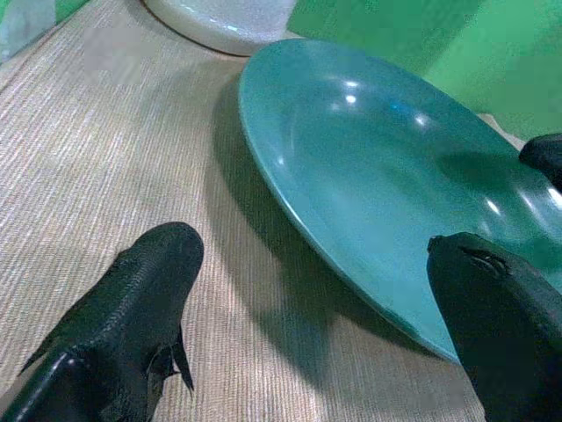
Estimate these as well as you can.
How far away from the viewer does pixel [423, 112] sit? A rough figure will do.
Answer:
11 in
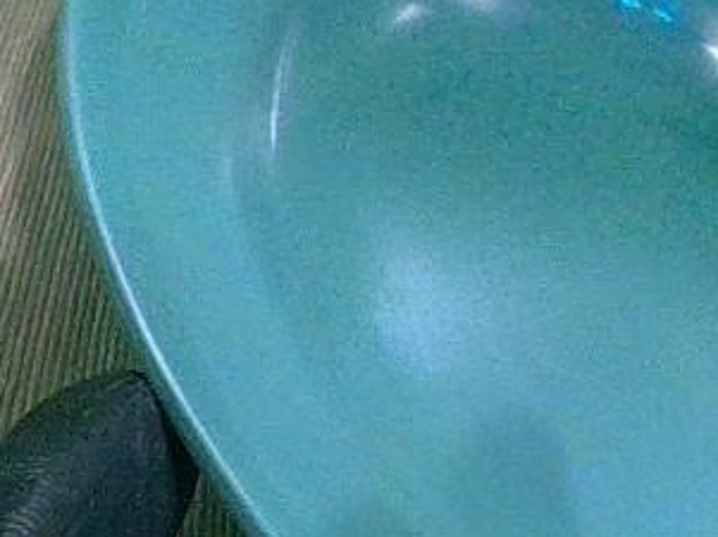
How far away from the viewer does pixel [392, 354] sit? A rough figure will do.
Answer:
5 in
